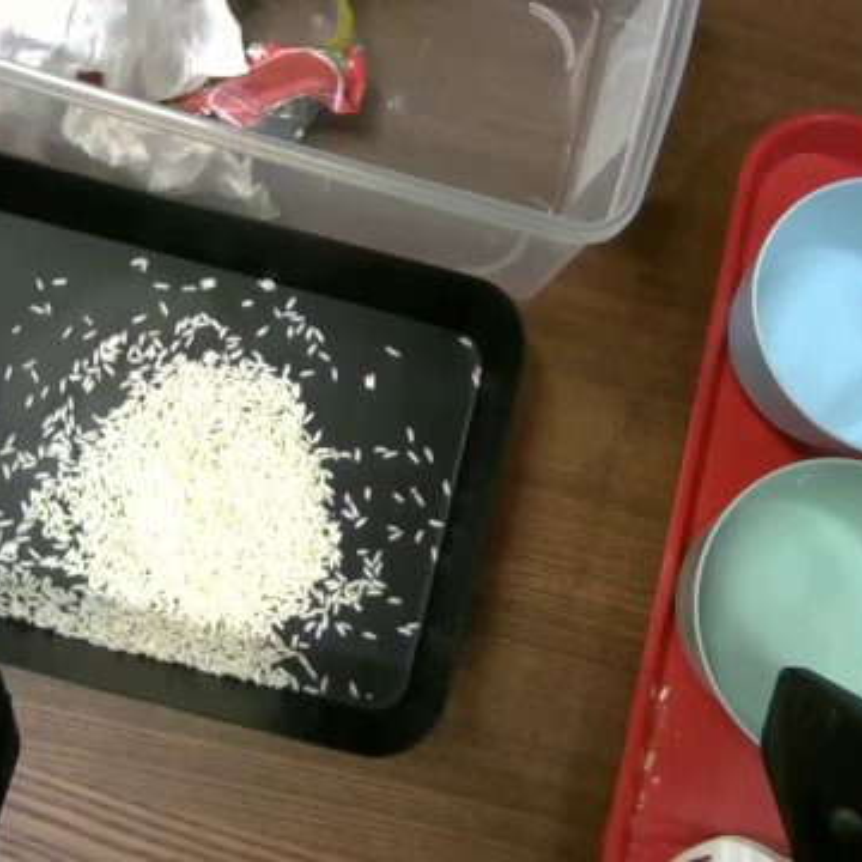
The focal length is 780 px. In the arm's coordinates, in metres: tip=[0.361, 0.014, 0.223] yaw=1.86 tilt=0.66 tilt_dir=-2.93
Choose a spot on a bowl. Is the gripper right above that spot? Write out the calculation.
Bowl: pixel (834, 578)
Going straight down, the gripper lands at: (358, 625)
Gap right in the image ~ 0.208 m
Gap up in the image ~ 0.021 m
Image right, in the arm's axes = (cos(yaw), sin(yaw)) = (cos(1.86), sin(1.86)) = (-0.285, 0.958)
Image up, in the arm's axes = (-sin(yaw), cos(yaw)) = (-0.958, -0.285)
Move = gap right * image right + gap up * image up = 0.208 * (-0.285, 0.958) + 0.021 * (-0.958, -0.285) = (-0.079, 0.193) m
New position = tip + move = (0.361, 0.014) + (-0.079, 0.193) = (0.282, 0.207) m
Distance to move = sqrt((-0.079)**2 + 0.193**2) = 0.209 m
Lined up (within 0.02 m)? 0.209 >= 0.02, so no
